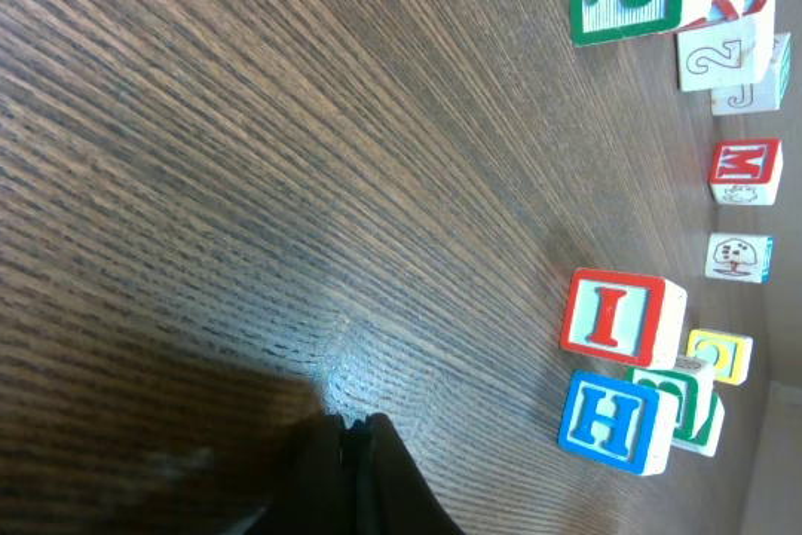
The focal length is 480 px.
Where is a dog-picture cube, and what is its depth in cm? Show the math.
Position in the image: (737, 251)
Opposite edges: (736, 279), (741, 235)
Apparent size = sqrt((741 - 736)^2 + (279 - 235)^2) = 44 px
Real size ≈ 2.8 cm
Depth = focal length * real size / apparent size = 480 * 2.8 / 44 = 30.5 cm
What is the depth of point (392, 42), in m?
0.10
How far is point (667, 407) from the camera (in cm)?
16.8
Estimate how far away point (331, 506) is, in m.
0.06
